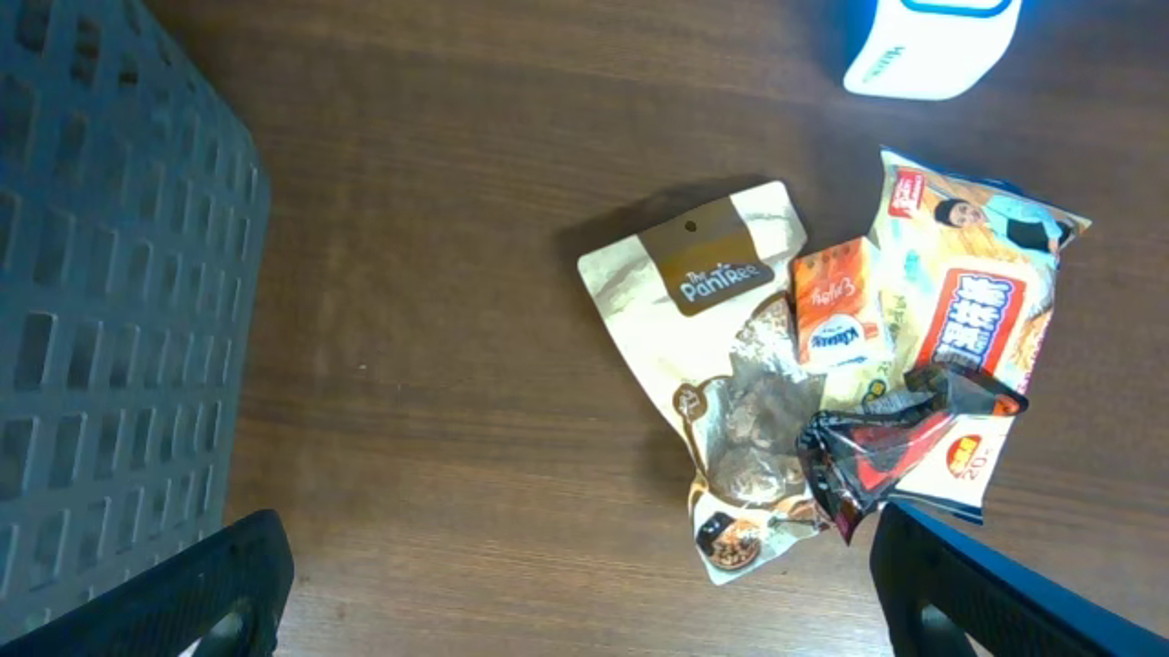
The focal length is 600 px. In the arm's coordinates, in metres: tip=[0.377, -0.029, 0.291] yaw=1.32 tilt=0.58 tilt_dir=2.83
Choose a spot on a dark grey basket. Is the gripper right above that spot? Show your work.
Dark grey basket: pixel (132, 174)
Spot straight below the gripper: (565, 437)
Offset right in the picture ≈ -0.187 m
Offset up in the picture ≈ 0.117 m
Picture right, in the arm's axes = (cos(yaw), sin(yaw)) = (cos(1.32), sin(1.32)) = (0.248, 0.969)
Picture up, in the arm's axes = (-sin(yaw), cos(yaw)) = (-0.969, 0.248)
Move = offset right * picture right + offset up * picture up = -0.187 * (0.248, 0.969) + 0.117 * (-0.969, 0.248) = (-0.160, -0.152) m
Target = tip + move = (0.377, -0.029) + (-0.160, -0.152) = (0.217, -0.181) m
Distance to move = sqrt((-0.160)^2 + (-0.152)^2) = 0.221 m
Lined up (within 0.02 m)? 0.221 >= 0.02, so no
